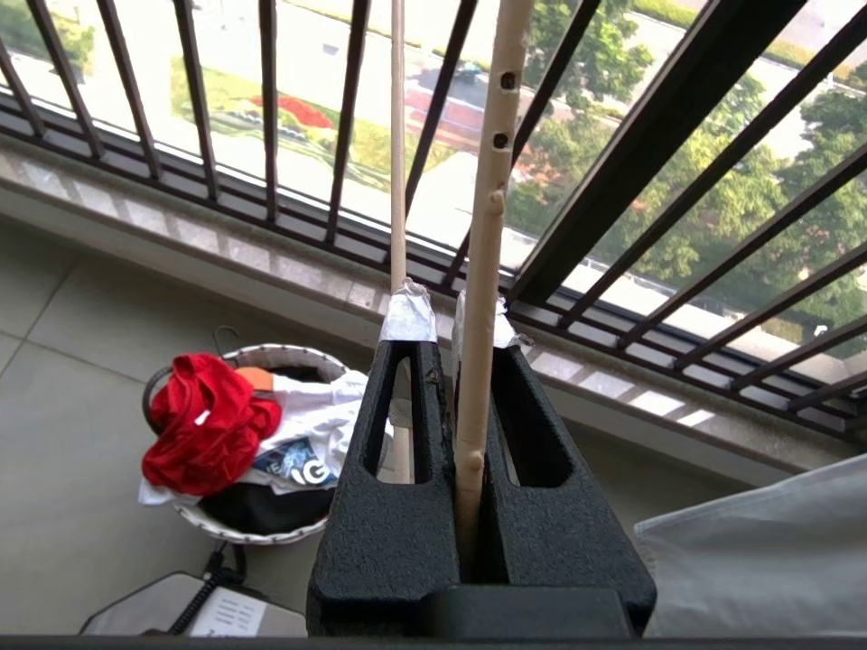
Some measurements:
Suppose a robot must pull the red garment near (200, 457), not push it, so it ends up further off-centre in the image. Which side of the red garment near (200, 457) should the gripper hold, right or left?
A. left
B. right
A

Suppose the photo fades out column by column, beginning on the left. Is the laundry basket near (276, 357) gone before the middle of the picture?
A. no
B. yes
B

